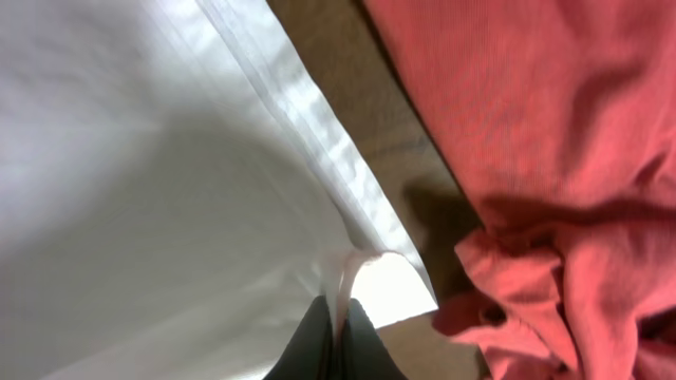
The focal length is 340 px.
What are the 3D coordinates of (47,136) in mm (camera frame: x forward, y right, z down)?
(157, -133, -24)

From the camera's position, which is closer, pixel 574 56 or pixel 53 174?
pixel 574 56

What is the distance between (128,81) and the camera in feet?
0.487

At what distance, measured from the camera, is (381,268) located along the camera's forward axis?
7.29 inches

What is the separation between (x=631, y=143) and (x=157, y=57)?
202 millimetres

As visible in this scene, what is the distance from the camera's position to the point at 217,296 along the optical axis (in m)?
0.194

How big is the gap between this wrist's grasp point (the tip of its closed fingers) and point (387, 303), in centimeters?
10.9

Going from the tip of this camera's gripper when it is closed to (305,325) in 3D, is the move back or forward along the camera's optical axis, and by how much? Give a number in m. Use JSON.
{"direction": "back", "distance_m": 0.020}

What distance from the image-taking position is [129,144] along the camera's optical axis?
16.0cm

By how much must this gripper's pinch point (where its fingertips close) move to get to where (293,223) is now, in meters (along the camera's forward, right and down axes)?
(0.083, -0.021, -0.017)

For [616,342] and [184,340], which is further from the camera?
[184,340]

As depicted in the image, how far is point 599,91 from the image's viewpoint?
13.6 cm

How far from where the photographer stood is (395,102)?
0.495 ft

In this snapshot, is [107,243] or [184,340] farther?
[184,340]

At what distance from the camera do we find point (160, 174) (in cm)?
16.6

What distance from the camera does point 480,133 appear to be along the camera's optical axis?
14.6 cm

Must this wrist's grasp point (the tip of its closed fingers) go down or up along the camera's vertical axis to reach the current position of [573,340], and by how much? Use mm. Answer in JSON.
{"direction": "down", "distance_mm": 35}

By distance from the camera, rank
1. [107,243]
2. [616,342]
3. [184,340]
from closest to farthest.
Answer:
[616,342] → [107,243] → [184,340]

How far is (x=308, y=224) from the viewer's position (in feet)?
0.582

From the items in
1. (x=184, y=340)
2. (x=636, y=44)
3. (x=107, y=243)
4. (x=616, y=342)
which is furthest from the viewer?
(x=184, y=340)

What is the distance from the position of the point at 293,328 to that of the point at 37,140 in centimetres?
16.1

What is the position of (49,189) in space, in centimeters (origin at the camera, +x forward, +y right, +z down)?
(16.7, -14.1, 0.0)

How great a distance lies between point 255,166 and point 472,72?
0.342 ft

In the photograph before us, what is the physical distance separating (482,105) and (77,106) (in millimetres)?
176

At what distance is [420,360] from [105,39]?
0.785 feet

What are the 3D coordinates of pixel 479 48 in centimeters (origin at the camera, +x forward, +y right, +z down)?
(13.2, 5.6, -5.5)

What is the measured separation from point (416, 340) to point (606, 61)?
0.563 feet
